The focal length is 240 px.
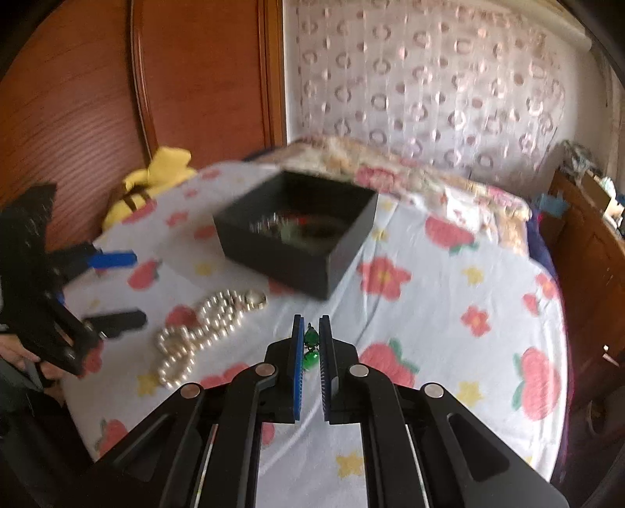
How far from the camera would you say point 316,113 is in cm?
188.5

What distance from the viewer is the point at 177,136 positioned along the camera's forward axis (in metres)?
0.76

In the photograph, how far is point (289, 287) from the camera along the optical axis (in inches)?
8.93

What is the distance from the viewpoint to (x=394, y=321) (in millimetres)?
198

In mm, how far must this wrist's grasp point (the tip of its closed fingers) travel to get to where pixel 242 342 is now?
86

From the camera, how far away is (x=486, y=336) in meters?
0.18

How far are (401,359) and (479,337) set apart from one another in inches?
3.35

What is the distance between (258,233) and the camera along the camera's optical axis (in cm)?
19.7

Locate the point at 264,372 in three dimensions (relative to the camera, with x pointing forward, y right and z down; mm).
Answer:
(76, -16, 38)

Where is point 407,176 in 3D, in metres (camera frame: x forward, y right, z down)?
(1.047, 0.463, -0.420)

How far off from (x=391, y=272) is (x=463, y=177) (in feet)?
6.36

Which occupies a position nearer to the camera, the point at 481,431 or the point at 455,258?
the point at 481,431

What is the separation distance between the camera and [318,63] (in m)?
1.54

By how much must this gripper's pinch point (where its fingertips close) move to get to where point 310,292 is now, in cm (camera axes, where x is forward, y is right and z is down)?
(8.5, -0.2, -1.0)

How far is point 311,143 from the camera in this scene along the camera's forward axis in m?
1.22

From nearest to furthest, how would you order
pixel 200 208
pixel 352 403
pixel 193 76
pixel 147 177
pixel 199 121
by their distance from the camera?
1. pixel 352 403
2. pixel 200 208
3. pixel 147 177
4. pixel 193 76
5. pixel 199 121

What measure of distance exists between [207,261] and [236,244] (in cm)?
5.6

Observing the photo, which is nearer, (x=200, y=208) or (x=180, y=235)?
(x=180, y=235)

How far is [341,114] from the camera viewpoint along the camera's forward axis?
1.80 meters

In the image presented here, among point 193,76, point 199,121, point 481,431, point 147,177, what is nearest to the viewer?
point 481,431

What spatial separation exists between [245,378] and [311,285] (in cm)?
13.7

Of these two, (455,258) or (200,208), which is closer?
(455,258)

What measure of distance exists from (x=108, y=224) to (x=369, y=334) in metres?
0.71

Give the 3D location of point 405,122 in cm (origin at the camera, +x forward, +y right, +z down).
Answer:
(158.3, 74.9, -112.2)

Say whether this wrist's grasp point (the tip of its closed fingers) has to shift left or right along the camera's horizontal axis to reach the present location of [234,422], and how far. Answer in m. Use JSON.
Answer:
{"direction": "left", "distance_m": 0.022}

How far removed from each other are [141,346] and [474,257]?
38.5 cm

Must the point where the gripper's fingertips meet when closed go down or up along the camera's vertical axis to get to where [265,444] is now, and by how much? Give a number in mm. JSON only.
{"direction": "down", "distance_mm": 87}
